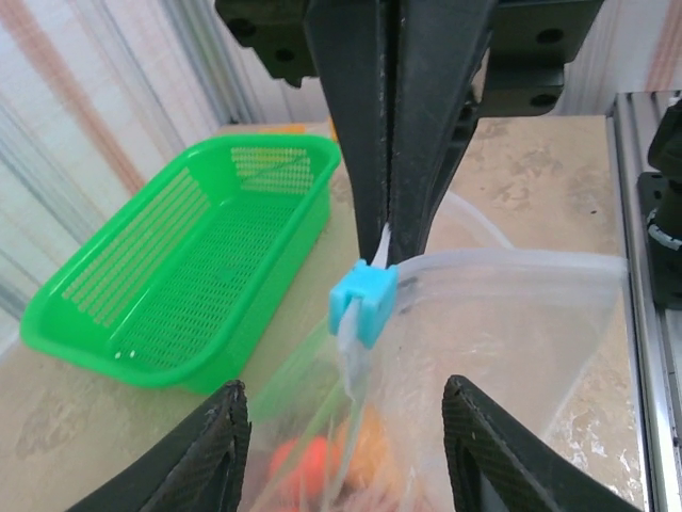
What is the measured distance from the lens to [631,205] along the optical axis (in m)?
0.476

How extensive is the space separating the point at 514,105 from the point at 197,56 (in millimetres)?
839

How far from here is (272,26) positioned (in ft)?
0.376

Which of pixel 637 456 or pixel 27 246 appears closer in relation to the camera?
pixel 637 456

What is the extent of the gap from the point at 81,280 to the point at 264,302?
0.756ft

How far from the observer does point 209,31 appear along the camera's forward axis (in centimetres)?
80.2

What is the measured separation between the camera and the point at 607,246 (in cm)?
44.5

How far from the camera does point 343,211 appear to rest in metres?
0.591

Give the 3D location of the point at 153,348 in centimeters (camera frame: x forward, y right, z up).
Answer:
(48.8, -21.6, -11.2)

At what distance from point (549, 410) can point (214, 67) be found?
0.837m

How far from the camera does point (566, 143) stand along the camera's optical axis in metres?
0.582

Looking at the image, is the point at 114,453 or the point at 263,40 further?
the point at 114,453

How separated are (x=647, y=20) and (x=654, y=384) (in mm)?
508

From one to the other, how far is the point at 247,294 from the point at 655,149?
0.394m

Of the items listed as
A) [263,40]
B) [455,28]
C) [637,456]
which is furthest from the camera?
[637,456]

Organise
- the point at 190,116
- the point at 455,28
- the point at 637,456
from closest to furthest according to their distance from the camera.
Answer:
1. the point at 455,28
2. the point at 637,456
3. the point at 190,116

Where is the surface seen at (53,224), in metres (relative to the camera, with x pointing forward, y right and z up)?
(0.614, -0.423, 0.043)

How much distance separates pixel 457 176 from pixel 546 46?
1.577ft

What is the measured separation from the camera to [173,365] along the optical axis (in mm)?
462

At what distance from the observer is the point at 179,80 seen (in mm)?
800

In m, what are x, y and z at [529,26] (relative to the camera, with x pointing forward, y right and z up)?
(0.113, 0.053, 0.062)

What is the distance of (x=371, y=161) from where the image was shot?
0.101 meters

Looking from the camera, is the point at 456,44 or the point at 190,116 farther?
the point at 190,116
